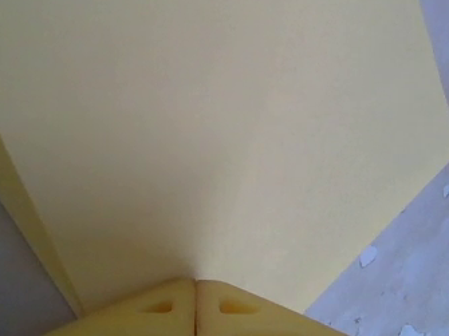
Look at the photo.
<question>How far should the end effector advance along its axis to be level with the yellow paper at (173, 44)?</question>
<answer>0.009 m</answer>
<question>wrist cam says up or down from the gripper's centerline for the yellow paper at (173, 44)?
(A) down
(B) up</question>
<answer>B</answer>
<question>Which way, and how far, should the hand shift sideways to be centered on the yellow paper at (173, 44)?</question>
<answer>left by 0.004 m</answer>
